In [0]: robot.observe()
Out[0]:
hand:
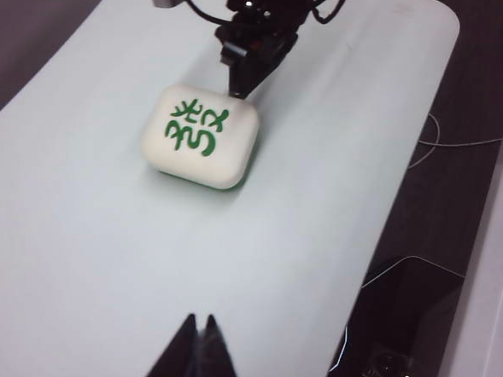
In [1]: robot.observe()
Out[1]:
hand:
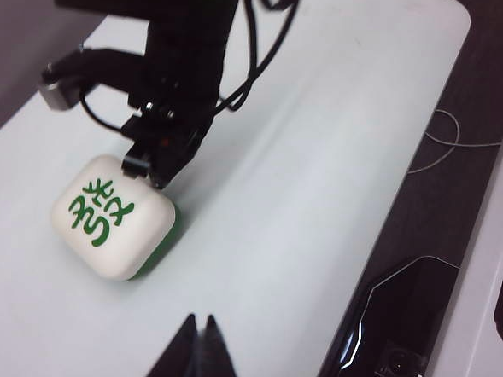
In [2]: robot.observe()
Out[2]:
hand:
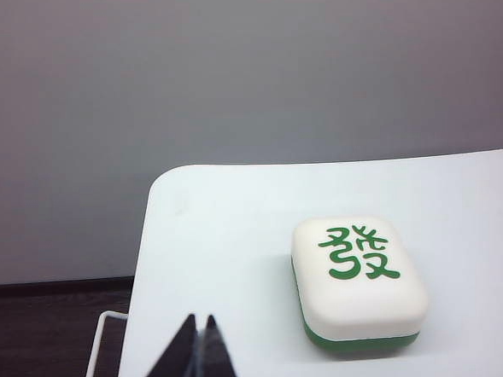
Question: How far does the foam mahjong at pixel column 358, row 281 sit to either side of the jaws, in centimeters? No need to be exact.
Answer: right by 9

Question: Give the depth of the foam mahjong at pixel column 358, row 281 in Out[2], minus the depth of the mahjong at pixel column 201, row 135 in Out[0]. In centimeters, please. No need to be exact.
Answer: -10

